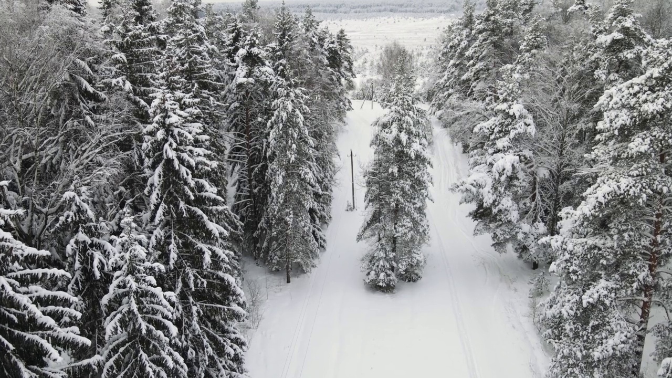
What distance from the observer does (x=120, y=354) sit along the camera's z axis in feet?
29.4

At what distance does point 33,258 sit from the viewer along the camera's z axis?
7320mm

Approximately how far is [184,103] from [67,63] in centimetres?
415

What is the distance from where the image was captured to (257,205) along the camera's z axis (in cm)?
2241

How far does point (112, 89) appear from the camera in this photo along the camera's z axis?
48.3ft

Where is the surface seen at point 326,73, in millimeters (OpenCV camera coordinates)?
(-814, -10211, 32531)

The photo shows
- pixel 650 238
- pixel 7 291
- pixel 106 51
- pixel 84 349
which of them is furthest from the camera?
pixel 106 51

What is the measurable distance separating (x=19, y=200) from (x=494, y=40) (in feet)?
102

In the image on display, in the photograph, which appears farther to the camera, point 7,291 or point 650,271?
point 650,271

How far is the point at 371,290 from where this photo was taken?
2117 cm

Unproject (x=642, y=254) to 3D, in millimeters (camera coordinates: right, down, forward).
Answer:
(9710, 2085, 11617)

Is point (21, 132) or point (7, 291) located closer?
point (7, 291)

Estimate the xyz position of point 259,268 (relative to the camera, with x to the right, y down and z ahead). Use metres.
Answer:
(-4.90, 5.10, 23.55)

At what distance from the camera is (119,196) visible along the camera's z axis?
1445 centimetres

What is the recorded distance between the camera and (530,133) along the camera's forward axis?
17.7 metres

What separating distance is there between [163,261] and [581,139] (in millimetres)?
21006

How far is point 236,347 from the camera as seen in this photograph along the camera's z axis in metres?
12.8

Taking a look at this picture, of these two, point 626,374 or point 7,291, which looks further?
point 626,374

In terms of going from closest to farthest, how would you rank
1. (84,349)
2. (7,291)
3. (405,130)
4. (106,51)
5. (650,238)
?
1. (7,291)
2. (84,349)
3. (650,238)
4. (106,51)
5. (405,130)

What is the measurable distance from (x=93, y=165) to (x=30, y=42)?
4.29 meters

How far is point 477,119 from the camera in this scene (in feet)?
86.3

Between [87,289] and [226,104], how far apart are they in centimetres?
1330

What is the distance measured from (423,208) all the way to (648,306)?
10.2m
